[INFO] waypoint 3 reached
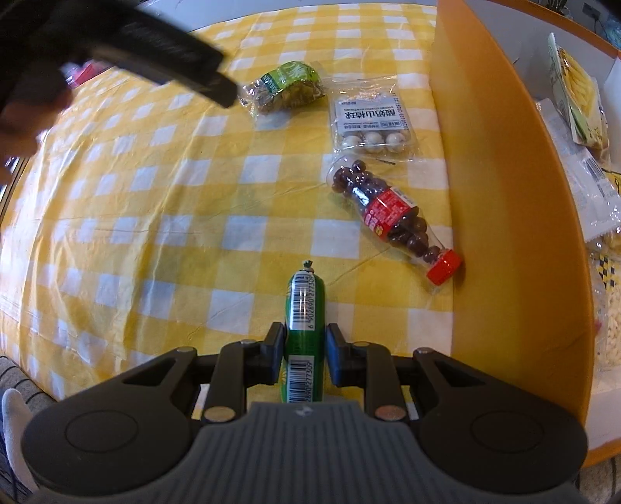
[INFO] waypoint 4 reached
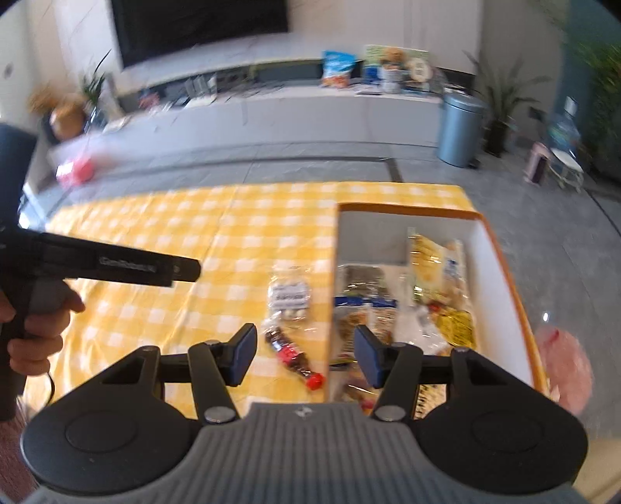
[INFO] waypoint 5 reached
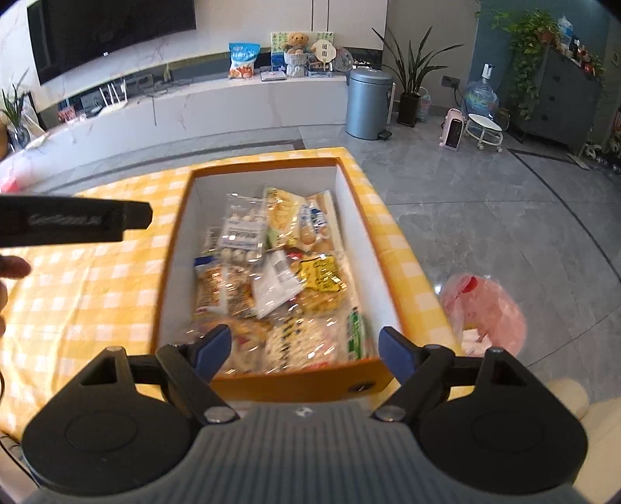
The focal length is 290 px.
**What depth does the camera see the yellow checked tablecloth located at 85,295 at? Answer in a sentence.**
The photo places the yellow checked tablecloth located at 85,295 at a depth of 36.0 centimeters.

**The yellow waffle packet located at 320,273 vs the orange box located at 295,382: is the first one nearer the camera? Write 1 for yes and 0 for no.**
0

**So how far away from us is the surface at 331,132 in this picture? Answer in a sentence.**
The distance between the lens and the surface at 331,132 is 159.3 centimeters.

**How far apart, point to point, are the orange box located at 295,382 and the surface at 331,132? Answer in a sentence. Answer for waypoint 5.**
Measured point to point, the orange box located at 295,382 and the surface at 331,132 are 163.3 centimeters apart.

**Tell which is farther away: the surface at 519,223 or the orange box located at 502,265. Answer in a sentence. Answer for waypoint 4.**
Of the two, the surface at 519,223 and the orange box located at 502,265, the farther is the surface at 519,223.

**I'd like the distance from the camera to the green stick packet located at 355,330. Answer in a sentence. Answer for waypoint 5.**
The green stick packet located at 355,330 lies at roughly 31.1 centimeters from the camera.

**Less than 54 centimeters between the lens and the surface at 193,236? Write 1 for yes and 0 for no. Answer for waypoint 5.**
1

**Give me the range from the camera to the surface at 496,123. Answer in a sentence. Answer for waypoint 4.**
The depth of the surface at 496,123 is 141.5 centimeters.

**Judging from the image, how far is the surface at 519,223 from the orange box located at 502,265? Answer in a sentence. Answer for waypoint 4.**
The distance from the surface at 519,223 to the orange box located at 502,265 is 110.8 centimeters.

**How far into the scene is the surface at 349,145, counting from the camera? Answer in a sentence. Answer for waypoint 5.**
The surface at 349,145 appears at a camera distance of 148.1 centimeters.

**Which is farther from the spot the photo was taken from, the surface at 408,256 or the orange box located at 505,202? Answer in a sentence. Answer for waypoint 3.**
Of the surface at 408,256 and the orange box located at 505,202, the one farther from the camera is the surface at 408,256.

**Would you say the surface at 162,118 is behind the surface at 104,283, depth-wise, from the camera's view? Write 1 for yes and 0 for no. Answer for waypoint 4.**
1

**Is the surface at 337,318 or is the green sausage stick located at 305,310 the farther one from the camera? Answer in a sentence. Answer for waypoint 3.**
Depth comparison of the surface at 337,318 and the green sausage stick located at 305,310: the farther is the surface at 337,318.

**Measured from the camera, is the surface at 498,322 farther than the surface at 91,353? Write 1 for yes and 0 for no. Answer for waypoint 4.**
0

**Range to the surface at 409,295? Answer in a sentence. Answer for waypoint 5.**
The camera is separated from the surface at 409,295 by 37.3 centimeters.

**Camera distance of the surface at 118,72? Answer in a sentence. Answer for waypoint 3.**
Relative to the camera, the surface at 118,72 sits at a depth of 36.8 centimeters.

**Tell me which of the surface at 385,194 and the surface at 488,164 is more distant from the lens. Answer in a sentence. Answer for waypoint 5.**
Of the surface at 385,194 and the surface at 488,164, the one with the larger depth is the surface at 488,164.

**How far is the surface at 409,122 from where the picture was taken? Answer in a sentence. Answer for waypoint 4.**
The camera sees the surface at 409,122 at a depth of 148.4 centimeters.

